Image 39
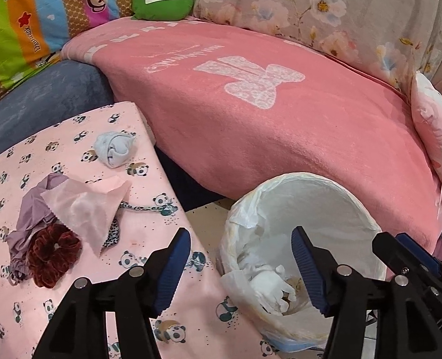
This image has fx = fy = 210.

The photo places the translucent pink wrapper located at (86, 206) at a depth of 21.9 centimeters.
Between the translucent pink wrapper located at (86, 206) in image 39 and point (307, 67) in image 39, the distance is 67.6 centimeters.
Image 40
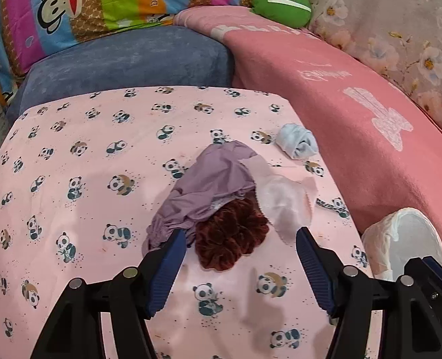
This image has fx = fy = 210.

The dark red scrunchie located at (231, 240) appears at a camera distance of 20.2 centimeters.
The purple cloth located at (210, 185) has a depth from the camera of 20.4 centimeters.
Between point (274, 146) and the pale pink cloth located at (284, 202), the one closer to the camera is the pale pink cloth located at (284, 202).
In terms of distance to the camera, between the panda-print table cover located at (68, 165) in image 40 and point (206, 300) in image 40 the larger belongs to the panda-print table cover located at (68, 165) in image 40.
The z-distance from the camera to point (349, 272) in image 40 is 6.8 centimeters.
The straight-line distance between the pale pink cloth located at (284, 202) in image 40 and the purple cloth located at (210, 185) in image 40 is 9.5 centimeters.
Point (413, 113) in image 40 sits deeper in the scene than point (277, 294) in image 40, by 31.3 centimeters.
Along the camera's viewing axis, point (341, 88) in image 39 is 48.9 centimeters out.
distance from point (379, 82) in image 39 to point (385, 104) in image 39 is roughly 23.1 centimeters
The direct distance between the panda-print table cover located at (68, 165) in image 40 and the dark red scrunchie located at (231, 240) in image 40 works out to 25.5 centimeters.
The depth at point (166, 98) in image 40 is 35.9 centimeters.
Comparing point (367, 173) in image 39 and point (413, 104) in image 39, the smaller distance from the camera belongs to point (367, 173) in image 39.
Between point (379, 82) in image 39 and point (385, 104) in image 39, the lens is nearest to point (385, 104) in image 39.
